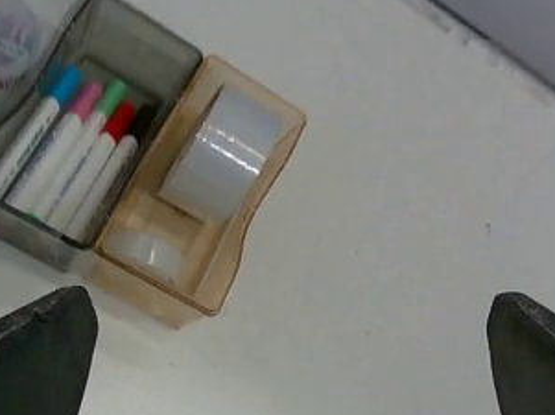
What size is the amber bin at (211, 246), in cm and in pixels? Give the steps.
True size ≈ 16.5 cm
Edges: (141, 308), (260, 86)
Apparent size = sqrt((260 - 141)^2 + (308 - 86)^2) = 252 px
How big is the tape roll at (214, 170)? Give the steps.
True size ≈ 8.1 cm
Edges: (189, 212), (257, 102)
Apparent size = sqrt((257 - 189)^2 + (212 - 102)^2) = 129 px
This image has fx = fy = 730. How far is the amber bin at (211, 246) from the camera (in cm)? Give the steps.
Depth = focal length * true size / apparent size = 730 * 16.5 / 252 = 47.8 cm
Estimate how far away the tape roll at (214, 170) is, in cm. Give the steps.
Depth = focal length * true size / apparent size = 730 * 8.1 / 129 = 45.8 cm
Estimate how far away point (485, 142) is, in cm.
66.5
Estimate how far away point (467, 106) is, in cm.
67.0
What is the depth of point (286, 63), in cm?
58.8
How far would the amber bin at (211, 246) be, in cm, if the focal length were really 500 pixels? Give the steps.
Depth = focal length * true size / apparent size = 500 * 16.5 / 252 = 32.7 cm
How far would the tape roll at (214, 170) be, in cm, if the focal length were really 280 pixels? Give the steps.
Depth = focal length * true size / apparent size = 280 * 8.1 / 129 = 17.6 cm
